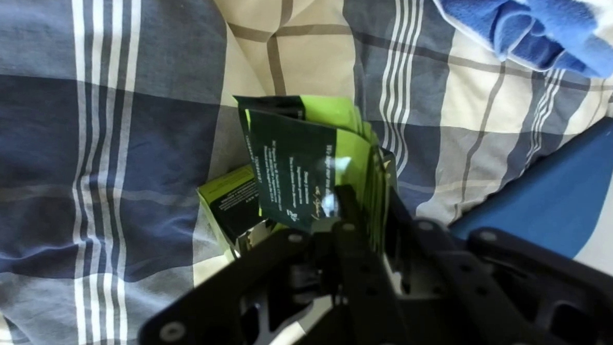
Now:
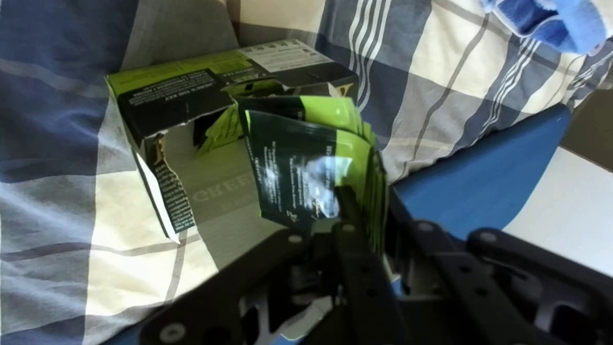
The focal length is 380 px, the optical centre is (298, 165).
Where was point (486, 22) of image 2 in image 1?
[503, 68]
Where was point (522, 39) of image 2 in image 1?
[544, 72]
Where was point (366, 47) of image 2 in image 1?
[397, 115]
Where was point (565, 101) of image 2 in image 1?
[611, 114]
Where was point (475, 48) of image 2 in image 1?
[499, 92]
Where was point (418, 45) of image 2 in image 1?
[444, 101]
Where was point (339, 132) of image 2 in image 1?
moved
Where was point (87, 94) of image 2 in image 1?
[184, 204]
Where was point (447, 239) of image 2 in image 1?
on the gripper
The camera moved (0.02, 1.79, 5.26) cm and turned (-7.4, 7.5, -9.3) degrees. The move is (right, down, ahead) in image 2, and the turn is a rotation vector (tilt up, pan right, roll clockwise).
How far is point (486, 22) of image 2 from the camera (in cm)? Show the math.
In image 1: (503, 68)
Lens distortion: small
Corrected for the turn = (503, 68) rotated by (7.4, -7.5, 9.3) degrees = (465, 52)
Shift in y = 52 - 22 = 30 px
Pixels from centre = 52 - 165 = -113 px
Depth = (focal length × move down - pixels from centre × move ahead) / shift = (380 × 1.79 - (-113) × 5.26) / 30 = (680.2 - (-594.38)) / 30 = 1274.58 / 30 = 42.5 cm
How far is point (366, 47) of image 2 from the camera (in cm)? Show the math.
In image 1: (397, 115)
Lens distortion: small
Corrected for the turn = (397, 115) rotated by (7.4, -7.5, 9.3) degrees = (358, 79)
Shift in y = 79 - 47 = 32 px
Pixels from centre = 79 - 165 = -86 px
Depth = (focal length × move down - pixels from centre × move ahead) / shift = (380 × 1.79 - (-86) × 5.26) / 32 = (680.2 - (-452.36)) / 32 = 1132.56 / 32 = 35.4 cm
